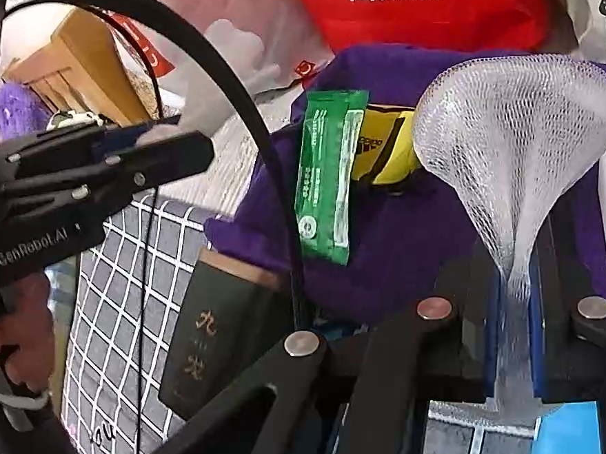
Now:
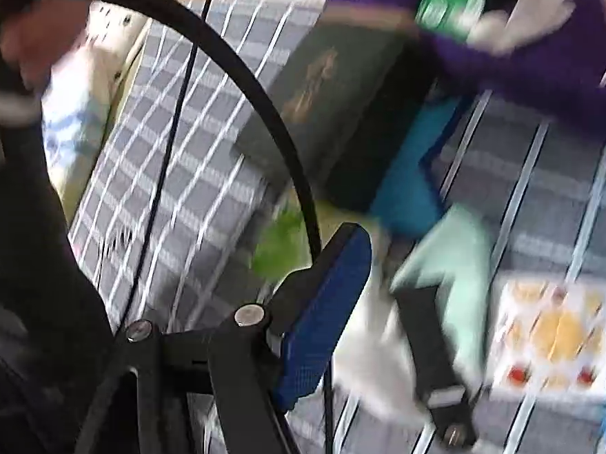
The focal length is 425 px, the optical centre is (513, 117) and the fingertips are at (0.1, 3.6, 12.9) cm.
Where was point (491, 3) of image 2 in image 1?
[358, 211]
